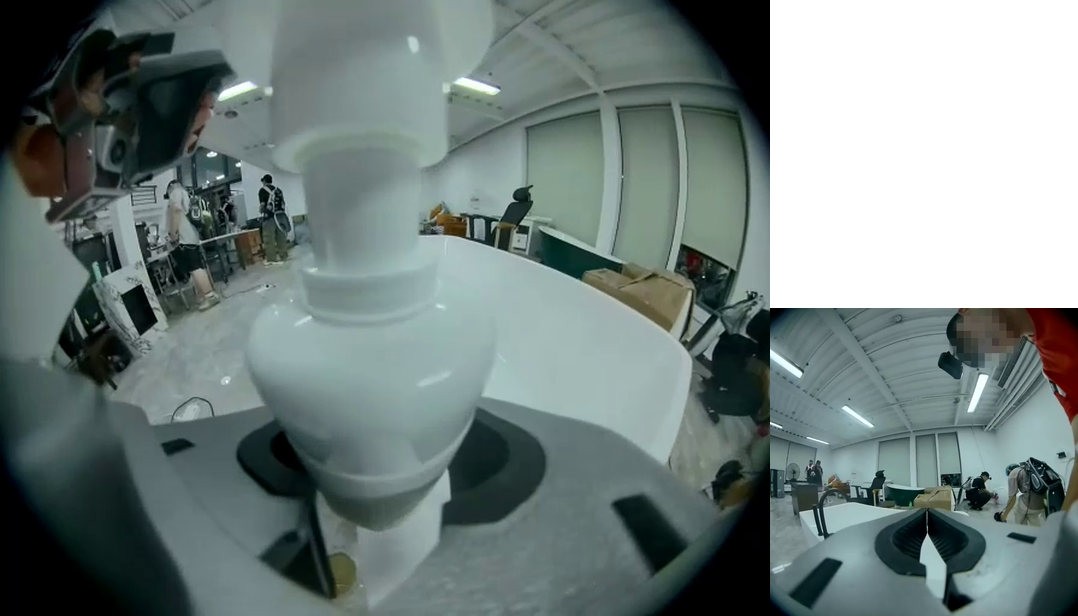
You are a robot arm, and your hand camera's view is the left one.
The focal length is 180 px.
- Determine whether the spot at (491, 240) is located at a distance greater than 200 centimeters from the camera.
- No.
